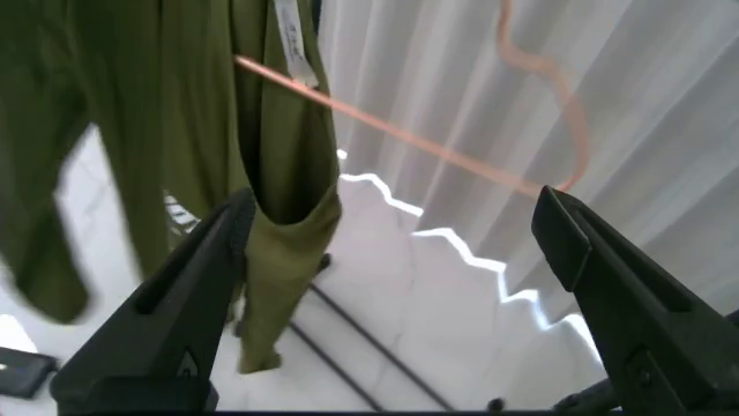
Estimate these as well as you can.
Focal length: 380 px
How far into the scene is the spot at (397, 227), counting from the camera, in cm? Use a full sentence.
The range from the camera to the spot at (397, 227) is 152.0 cm.
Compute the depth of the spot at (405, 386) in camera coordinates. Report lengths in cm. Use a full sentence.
The range from the camera to the spot at (405, 386) is 111.0 cm.
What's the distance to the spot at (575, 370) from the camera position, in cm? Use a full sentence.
In this image, the depth of the spot at (575, 370) is roughly 126.8 cm.
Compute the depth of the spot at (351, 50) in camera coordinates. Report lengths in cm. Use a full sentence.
The estimated depth of the spot at (351, 50) from the camera is 133.7 cm.
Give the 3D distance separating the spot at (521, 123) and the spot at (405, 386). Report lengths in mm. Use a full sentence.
Between the spot at (521, 123) and the spot at (405, 386), the distance is 852 mm.
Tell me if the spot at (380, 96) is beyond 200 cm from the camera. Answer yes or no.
No.
